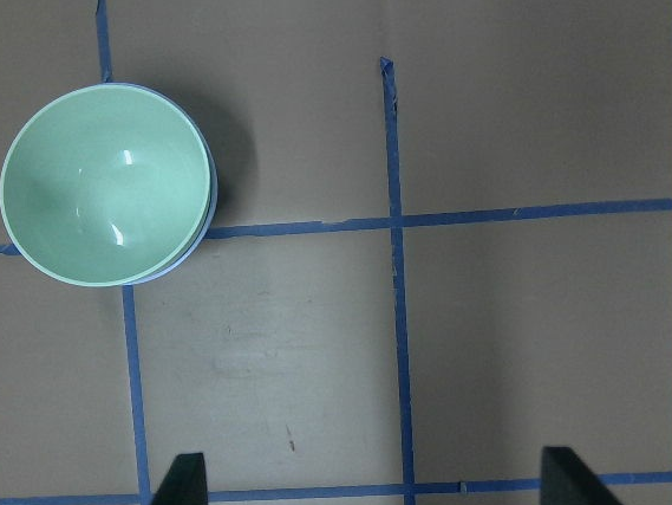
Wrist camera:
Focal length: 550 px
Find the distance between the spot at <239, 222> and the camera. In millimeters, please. 479
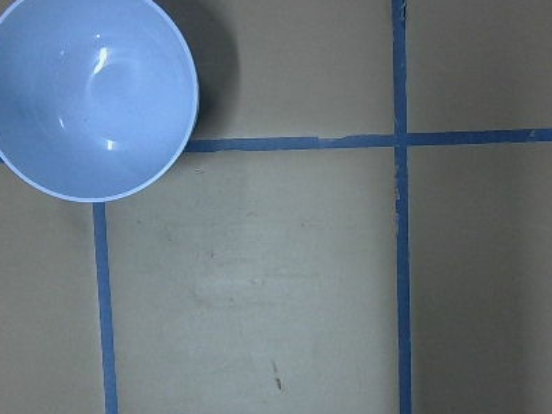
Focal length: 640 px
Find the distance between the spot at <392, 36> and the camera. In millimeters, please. 483
